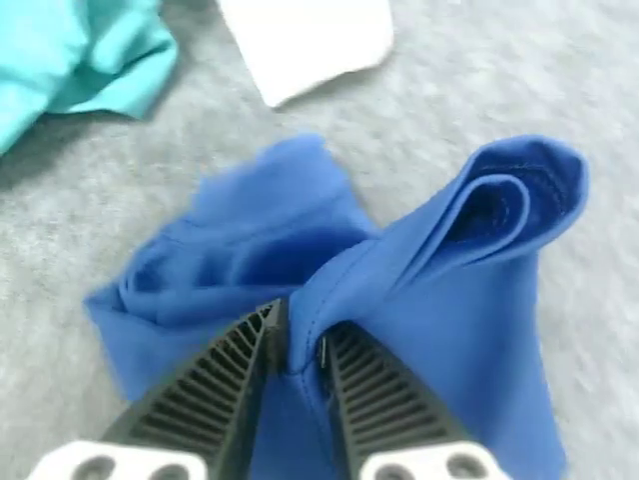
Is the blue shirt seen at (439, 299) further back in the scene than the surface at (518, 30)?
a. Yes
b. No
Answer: b
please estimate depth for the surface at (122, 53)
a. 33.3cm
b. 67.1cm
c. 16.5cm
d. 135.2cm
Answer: c
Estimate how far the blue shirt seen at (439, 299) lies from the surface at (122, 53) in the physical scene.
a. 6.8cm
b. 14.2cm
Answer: b
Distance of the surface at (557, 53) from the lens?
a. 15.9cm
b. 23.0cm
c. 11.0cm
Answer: b
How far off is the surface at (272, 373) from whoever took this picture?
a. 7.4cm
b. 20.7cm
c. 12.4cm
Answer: c
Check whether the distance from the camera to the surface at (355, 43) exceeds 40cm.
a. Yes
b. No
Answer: b
